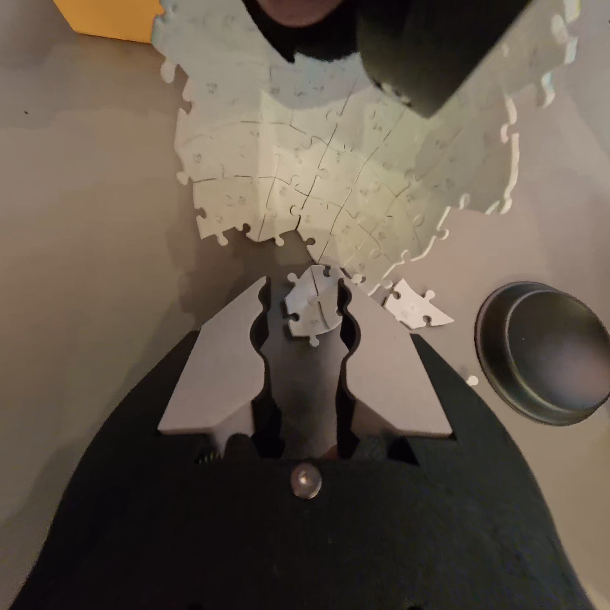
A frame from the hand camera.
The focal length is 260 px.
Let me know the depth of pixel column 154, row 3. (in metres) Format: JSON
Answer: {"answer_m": 0.17}
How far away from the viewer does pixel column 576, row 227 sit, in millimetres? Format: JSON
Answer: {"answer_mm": 196}
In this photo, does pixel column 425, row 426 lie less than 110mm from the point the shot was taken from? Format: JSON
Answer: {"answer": true}
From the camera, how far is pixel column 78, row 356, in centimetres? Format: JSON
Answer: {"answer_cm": 14}
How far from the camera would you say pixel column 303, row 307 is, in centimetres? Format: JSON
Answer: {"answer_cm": 15}
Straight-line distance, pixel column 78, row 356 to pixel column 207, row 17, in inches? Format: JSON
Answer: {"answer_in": 6}
